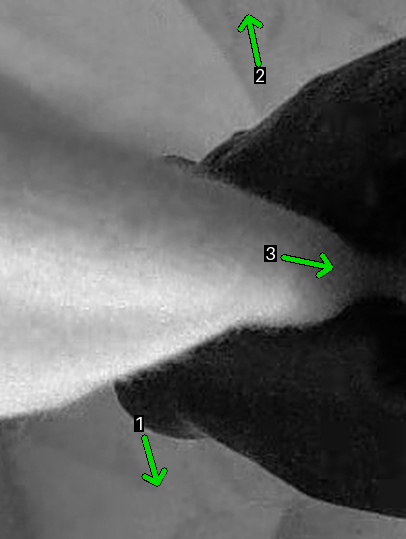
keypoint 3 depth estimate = 6.4 centimeters.
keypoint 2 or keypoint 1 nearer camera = Keypoint 2.
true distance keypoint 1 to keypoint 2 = 45.9 centimeters.
